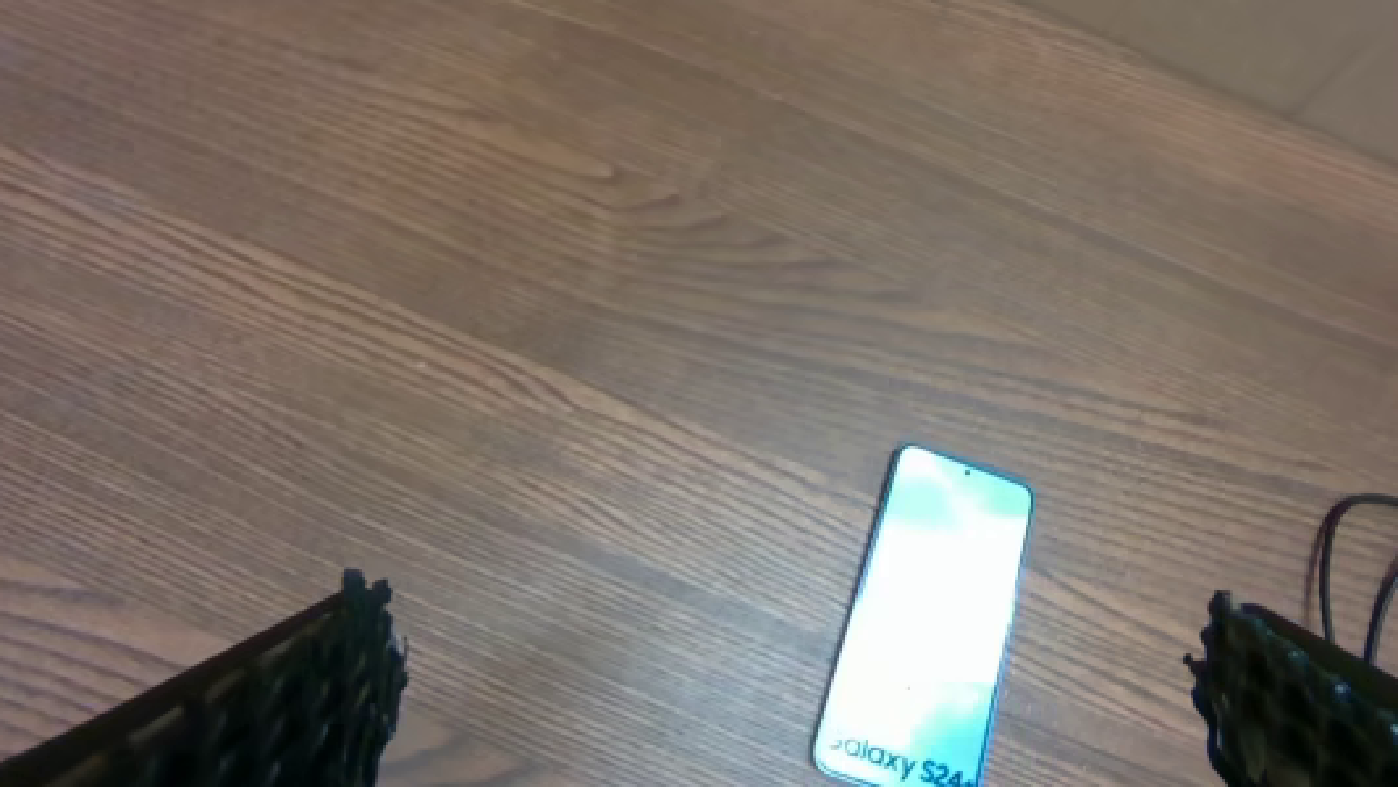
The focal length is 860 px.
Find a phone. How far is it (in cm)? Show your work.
Location: (929, 625)
Edge pixels: (848, 611), (1006, 648)
Apparent size = sqrt((1006 - 848)^2 + (648 - 611)^2) = 162 px
Physical size: about 7.9 cm
Distance = focal length * physical size / apparent size = 860 * 7.9 / 162 = 41.9 cm
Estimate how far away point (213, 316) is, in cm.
40.2
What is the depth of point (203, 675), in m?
0.07
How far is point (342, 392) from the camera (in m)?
0.40
